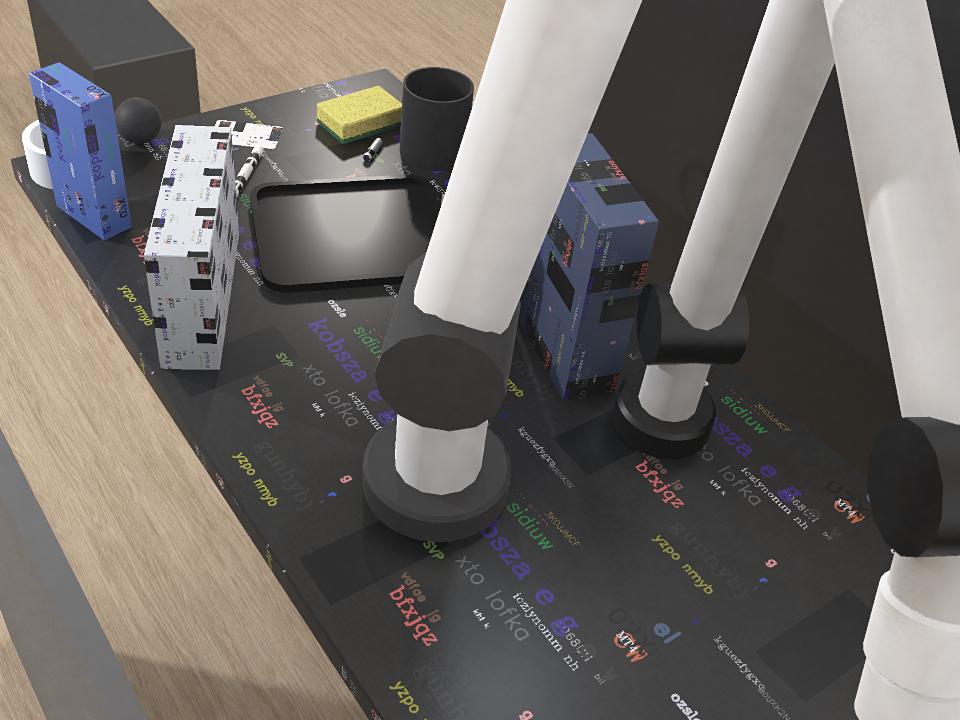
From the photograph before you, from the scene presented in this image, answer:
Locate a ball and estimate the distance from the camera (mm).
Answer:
(137, 120), 1308 mm

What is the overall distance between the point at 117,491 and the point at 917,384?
71.32 inches

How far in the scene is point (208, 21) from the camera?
3.552 meters

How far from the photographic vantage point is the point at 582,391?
42.65 inches

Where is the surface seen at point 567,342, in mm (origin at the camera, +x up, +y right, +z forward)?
(17, 86, 1047)

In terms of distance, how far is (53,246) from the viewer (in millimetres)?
2627

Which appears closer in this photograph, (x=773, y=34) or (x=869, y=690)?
(x=869, y=690)

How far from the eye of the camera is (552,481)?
39.54 inches

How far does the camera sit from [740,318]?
3.111ft

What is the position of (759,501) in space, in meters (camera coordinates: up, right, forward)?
(-0.134, 0.265, 1.011)

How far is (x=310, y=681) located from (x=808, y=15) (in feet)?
4.820

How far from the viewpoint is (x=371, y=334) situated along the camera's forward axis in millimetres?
1130

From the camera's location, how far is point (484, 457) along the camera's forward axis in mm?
971

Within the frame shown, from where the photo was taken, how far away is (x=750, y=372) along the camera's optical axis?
161.4 centimetres

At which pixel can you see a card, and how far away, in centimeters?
(252, 134), 138.7 centimeters

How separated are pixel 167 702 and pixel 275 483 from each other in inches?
39.35

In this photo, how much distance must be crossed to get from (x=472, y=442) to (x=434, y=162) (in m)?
0.558

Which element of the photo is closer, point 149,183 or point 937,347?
point 937,347
